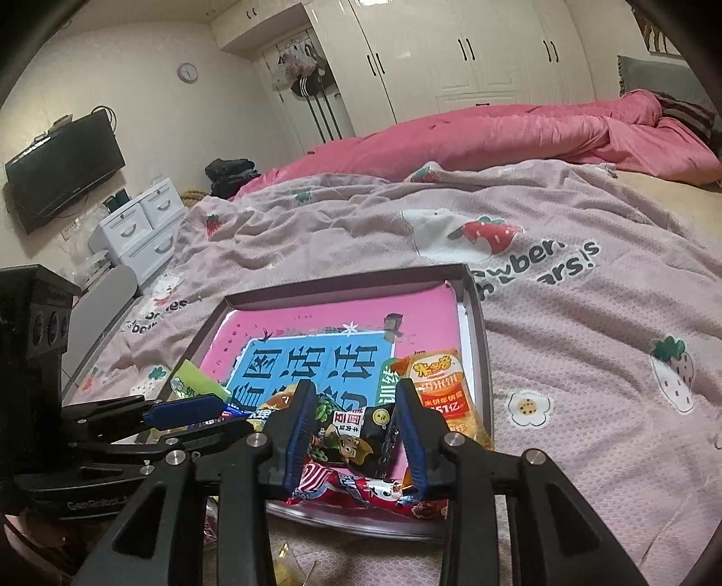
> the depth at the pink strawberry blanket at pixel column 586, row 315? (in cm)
17.0
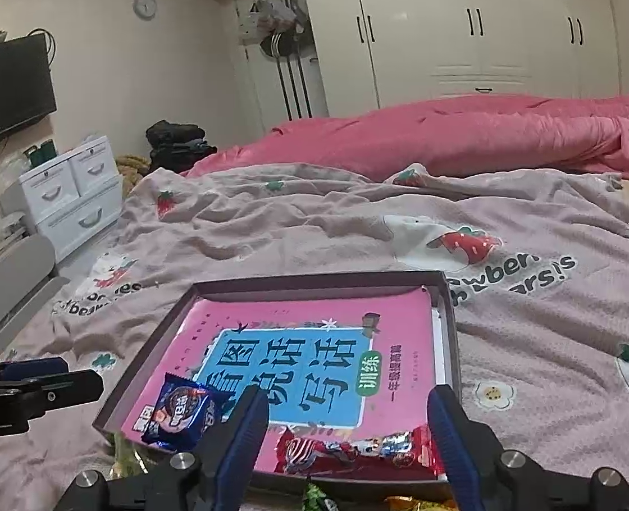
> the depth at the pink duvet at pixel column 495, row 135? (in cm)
65.9
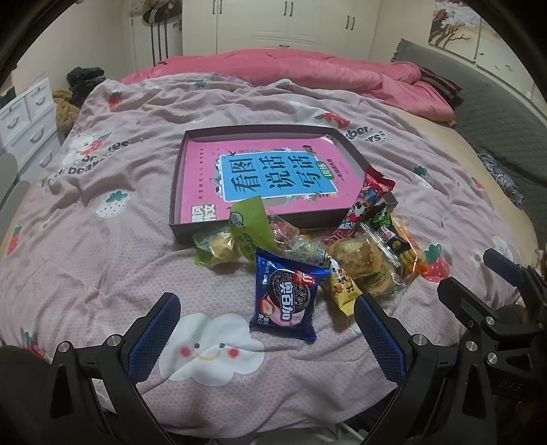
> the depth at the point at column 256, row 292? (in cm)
18.2
